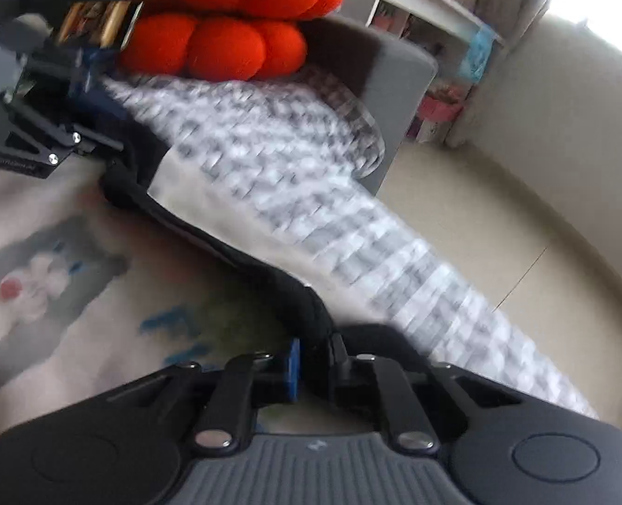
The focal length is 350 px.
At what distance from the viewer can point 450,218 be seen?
1233 millimetres

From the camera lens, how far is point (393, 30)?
51.19 inches

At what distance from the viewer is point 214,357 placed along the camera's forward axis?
0.154 metres

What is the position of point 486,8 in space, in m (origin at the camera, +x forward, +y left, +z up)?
(1.300, -0.920, 1.295)

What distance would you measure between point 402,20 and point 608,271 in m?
1.639

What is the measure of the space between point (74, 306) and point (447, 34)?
1890 millimetres

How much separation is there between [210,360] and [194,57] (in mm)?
417

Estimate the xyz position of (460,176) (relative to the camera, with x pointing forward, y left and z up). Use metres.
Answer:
(1.568, -0.742, 0.380)

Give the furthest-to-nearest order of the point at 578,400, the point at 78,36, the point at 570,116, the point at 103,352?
the point at 570,116 > the point at 78,36 > the point at 578,400 > the point at 103,352

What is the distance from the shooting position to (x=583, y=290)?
3.921 feet

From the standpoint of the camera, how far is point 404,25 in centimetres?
130.3

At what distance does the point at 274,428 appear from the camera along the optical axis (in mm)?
133

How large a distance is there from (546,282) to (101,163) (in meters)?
1.438

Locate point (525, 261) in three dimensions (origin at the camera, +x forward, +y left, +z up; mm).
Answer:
(1189, -857, -32)

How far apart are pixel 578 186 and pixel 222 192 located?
1870mm

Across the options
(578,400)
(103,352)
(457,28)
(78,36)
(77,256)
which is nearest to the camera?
(103,352)

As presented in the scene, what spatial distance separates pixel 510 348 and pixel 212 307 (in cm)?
21.5

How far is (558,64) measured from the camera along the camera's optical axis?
1.235 m

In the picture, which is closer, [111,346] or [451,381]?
[451,381]

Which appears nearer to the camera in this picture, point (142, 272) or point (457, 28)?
point (142, 272)

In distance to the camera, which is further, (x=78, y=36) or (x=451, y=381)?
(x=78, y=36)

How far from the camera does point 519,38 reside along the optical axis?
126.9 centimetres

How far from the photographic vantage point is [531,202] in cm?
158.6
